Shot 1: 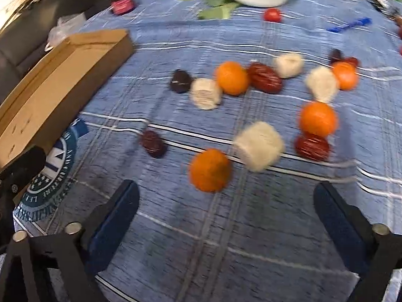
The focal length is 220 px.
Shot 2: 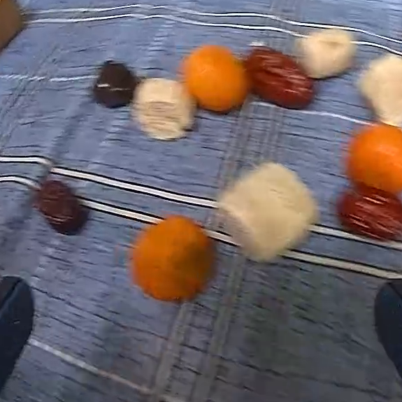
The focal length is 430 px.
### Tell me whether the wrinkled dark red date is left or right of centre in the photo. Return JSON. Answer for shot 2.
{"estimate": "right"}

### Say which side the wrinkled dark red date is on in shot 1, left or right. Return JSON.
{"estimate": "right"}

